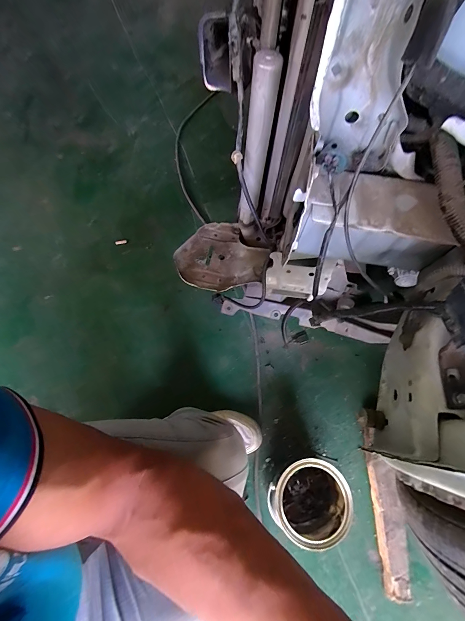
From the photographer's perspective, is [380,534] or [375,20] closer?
[375,20]

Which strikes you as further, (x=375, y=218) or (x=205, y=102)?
(x=205, y=102)

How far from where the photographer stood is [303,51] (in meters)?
0.33

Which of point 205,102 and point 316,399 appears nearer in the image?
point 316,399

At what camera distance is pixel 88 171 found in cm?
101.2

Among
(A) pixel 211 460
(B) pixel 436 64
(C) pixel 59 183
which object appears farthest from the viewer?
(C) pixel 59 183

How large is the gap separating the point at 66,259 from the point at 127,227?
0.22m

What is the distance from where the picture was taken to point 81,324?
81.1 centimetres

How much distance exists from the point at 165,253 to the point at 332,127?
0.69 meters

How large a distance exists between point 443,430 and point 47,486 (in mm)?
322

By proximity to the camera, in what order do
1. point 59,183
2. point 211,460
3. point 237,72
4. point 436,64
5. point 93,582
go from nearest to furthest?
point 436,64
point 211,460
point 237,72
point 93,582
point 59,183

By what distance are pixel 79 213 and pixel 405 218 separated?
98.1cm

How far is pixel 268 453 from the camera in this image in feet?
2.48

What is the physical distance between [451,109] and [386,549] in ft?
2.86

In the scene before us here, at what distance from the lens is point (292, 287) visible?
589mm

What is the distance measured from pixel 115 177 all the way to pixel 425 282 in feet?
3.31

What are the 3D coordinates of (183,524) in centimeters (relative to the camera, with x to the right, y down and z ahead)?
(-3.7, 16.1, 21.5)

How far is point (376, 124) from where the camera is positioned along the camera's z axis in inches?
12.86

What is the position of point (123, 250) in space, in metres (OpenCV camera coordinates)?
(-0.358, -0.196, 0.932)

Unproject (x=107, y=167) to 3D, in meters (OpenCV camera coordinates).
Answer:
(-0.461, -0.524, 1.046)

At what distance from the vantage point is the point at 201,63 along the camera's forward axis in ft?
1.47

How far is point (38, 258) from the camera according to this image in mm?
896

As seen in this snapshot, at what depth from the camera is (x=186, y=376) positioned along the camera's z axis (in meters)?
0.82
